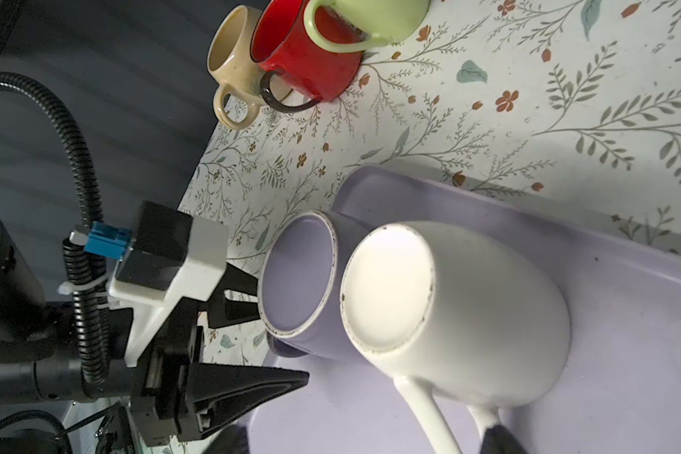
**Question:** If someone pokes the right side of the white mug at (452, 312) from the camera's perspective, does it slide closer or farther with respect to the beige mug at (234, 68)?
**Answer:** Closer.

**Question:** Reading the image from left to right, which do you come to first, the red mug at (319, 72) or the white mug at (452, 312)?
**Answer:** The red mug.

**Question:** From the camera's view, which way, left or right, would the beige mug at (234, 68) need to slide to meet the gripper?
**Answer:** Right.

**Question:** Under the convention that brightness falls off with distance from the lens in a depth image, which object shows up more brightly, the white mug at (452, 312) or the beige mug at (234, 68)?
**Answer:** The white mug.

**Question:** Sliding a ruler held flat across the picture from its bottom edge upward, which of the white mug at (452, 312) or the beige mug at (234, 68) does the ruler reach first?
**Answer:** The white mug.

